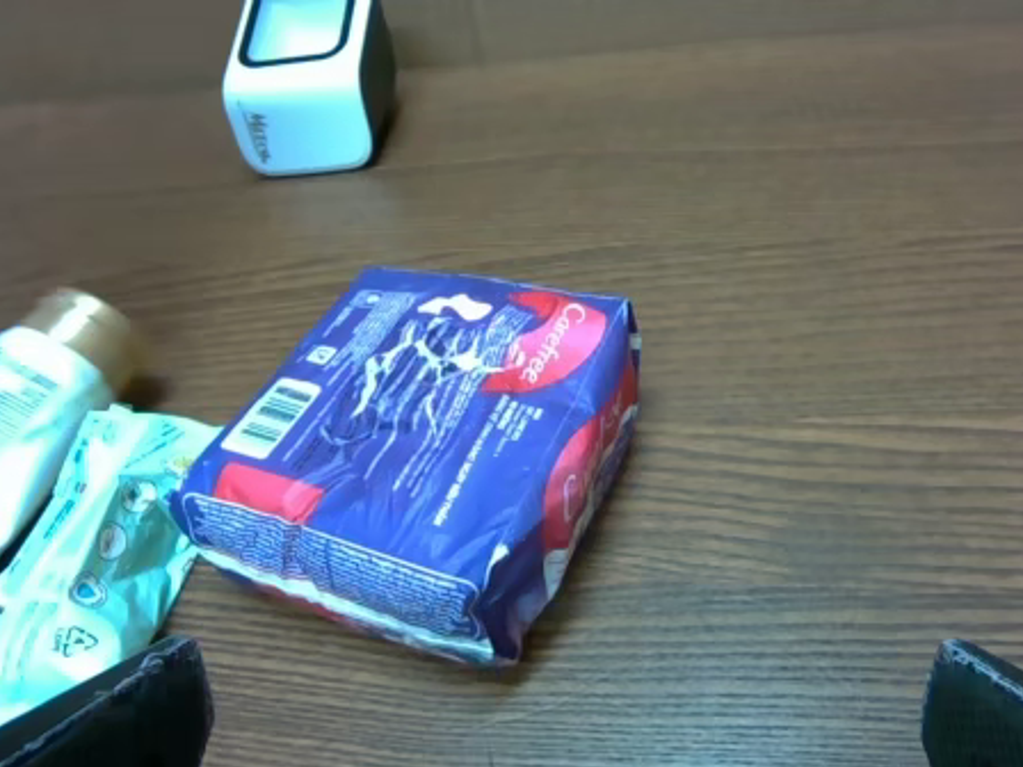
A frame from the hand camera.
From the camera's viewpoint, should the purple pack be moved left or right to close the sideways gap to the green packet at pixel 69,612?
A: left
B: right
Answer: A
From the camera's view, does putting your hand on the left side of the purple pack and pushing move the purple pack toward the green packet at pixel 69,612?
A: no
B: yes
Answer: A
